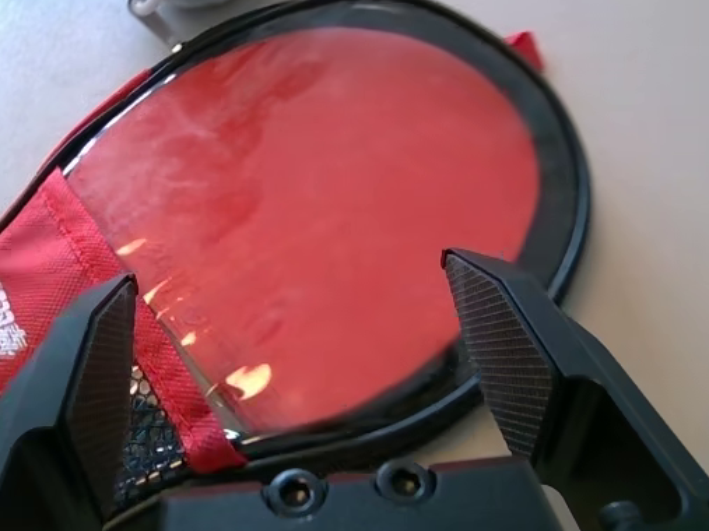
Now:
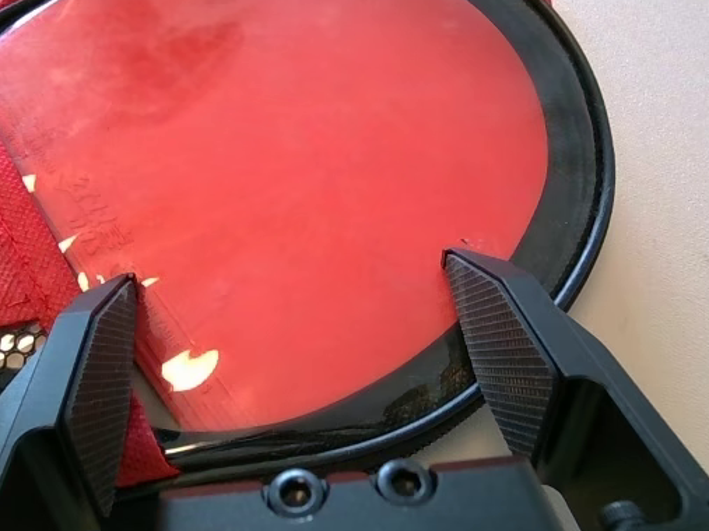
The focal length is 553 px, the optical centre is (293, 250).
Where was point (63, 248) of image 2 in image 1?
[147, 299]
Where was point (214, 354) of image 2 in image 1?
[266, 366]
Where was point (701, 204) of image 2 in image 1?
[690, 206]
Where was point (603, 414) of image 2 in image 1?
on the gripper
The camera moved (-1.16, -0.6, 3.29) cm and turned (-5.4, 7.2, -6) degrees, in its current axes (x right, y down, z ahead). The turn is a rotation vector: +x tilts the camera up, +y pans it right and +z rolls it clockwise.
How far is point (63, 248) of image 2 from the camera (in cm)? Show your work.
Match in image 1: (147, 299)
Lens distortion: small
With the camera's turn undone = (147, 299) rotated by (5.4, -7.2, 6) degrees = (68, 228)
Parallax in y = 228 − 248 = -20 px
Pixels from centre = 228 − 250 = -22 px
Depth = (focal length × move down − pixels from centre × move ahead) / parallax = (553 × (-0.6) − (-22) × 3.29) / (-20) = (-331.8 − (-72.38)) / (-20) = -259.42 / (-20) = 13.0 cm
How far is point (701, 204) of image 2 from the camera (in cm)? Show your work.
Match in image 1: (690, 206)
Lens distortion: small
With the camera's turn undone = (690, 206) rotated by (5.4, -7.2, 6) degrees = (600, 194)
Parallax in x = 600 − 701 = -101 px
Pixels from centre = 600 − 293 = 307 px
Depth = (focal length × move right − pixels from centre × move ahead) / parallax = (553 × (-1.16) − 307 × 3.29) / (-101) = (-641.48 − 1010.03) / (-101) = -1651.51 / (-101) = 16.4 cm
